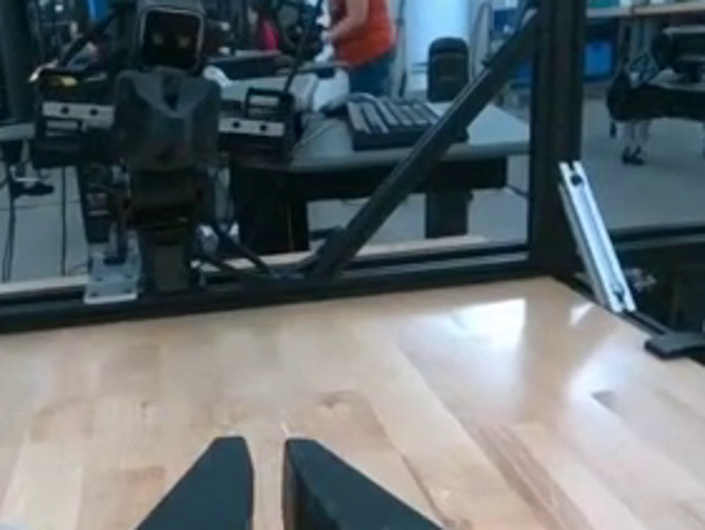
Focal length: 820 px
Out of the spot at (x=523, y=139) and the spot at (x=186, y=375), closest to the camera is the spot at (x=186, y=375).
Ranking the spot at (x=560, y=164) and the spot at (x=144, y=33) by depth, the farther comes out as the spot at (x=560, y=164).
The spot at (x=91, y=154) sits 569 mm from the camera.
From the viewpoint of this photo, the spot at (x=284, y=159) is 608 mm away.
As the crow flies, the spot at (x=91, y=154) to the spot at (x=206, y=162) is 86 mm.
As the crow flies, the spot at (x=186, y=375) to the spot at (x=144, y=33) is 251 mm.
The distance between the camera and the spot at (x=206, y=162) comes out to 565 mm.
